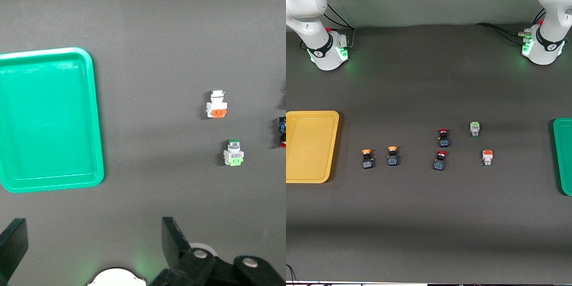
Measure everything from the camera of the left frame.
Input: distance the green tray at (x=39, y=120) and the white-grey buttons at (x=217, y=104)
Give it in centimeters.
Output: 42.2 cm.
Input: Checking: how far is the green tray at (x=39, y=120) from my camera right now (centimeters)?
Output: 56.2 cm.
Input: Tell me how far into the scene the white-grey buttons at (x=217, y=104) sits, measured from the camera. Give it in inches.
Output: 21.0 in.
